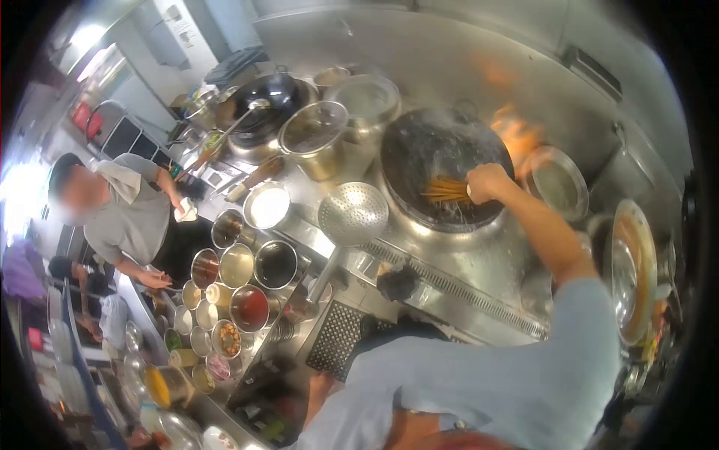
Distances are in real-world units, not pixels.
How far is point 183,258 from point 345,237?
2.699 ft

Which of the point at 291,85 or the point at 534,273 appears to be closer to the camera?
the point at 534,273

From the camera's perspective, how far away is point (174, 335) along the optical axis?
65.1 centimetres

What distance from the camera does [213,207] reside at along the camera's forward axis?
1.87m

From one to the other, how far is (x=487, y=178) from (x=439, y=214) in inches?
9.58

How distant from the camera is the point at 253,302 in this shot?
2.249ft

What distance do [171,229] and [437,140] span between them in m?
1.19

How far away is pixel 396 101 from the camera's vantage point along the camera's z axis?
0.88 metres

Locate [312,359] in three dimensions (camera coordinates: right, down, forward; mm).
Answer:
(-227, 837, 1271)

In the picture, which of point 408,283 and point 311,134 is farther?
point 311,134

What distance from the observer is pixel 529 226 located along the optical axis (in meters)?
0.29

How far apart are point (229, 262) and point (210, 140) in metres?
0.75

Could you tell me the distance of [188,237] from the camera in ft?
2.92

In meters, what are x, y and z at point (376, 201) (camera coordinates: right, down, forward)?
(0.094, -0.089, 0.789)

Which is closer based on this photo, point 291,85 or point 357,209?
point 357,209

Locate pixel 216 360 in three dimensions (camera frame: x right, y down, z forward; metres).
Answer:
(-0.483, 0.485, 0.631)

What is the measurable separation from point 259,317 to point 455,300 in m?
0.65

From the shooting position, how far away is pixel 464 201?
56.1 centimetres

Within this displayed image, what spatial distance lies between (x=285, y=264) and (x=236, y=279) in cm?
19.6

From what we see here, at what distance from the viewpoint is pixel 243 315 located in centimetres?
67.4

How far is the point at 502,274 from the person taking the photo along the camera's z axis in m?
0.66
